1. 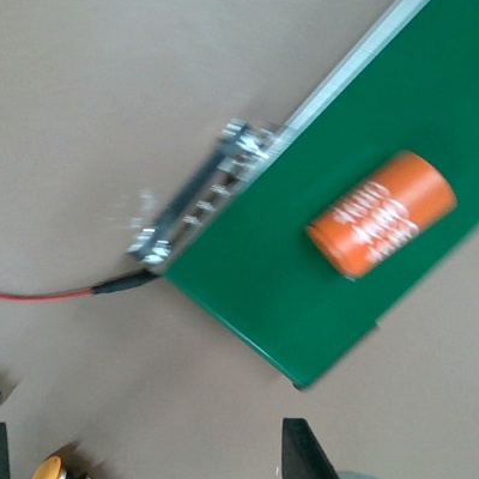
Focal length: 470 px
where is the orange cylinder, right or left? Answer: right
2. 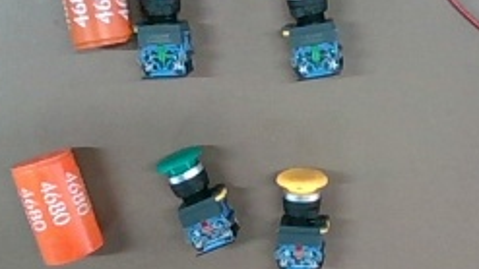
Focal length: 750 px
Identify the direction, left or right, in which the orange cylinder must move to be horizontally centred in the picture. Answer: right
